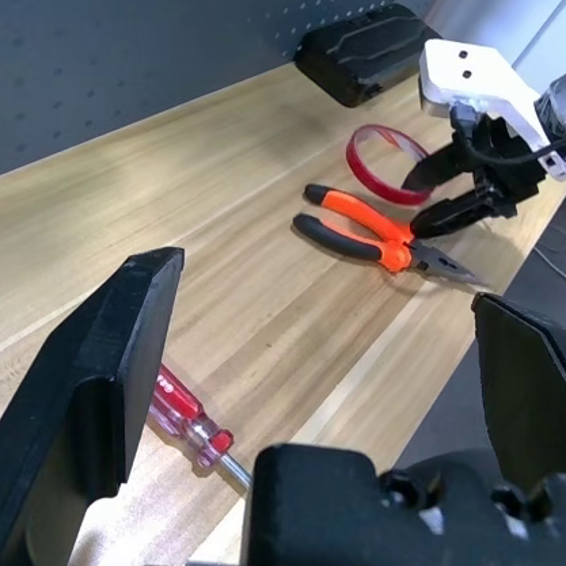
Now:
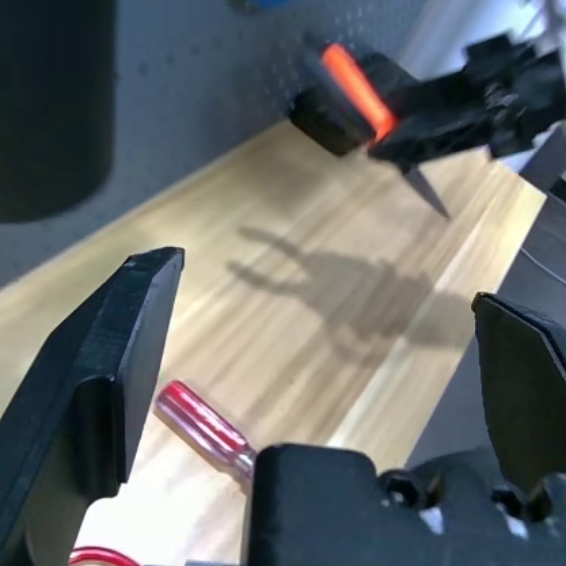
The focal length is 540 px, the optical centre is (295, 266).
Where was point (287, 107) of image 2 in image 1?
[292, 48]
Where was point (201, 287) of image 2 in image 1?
[174, 227]
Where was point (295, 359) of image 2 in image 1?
[276, 319]
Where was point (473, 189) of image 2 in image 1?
hidden
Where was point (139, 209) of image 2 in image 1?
[105, 133]
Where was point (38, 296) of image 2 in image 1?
out of view
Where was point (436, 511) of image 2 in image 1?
on the gripper
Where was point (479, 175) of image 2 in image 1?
hidden
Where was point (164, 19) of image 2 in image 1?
out of view
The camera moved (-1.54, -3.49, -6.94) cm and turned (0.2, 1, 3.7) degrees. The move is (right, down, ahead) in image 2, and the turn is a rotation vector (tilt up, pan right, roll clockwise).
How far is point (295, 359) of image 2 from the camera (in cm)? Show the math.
In image 1: (276, 319)
Lens distortion: small
Without the rotation = (276, 319) rotated by (-0.2, -1, -3.7) degrees = (270, 322)
Parallax in y = 322 - 359 = -37 px
Pixels from centre = 322 - 266 = 56 px
Depth = (focal length × move down - pixels from centre × move ahead) / parallax = (540 × (-3.49) - 56 × (-6.94)) / (-37) = (-1884.6 - (-388.64)) / (-37) = -1495.96 / (-37) = 40.4 cm
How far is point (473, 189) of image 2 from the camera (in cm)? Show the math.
In image 1: hidden, so can't triangulate
Depth by eye ≈ 64.4 cm
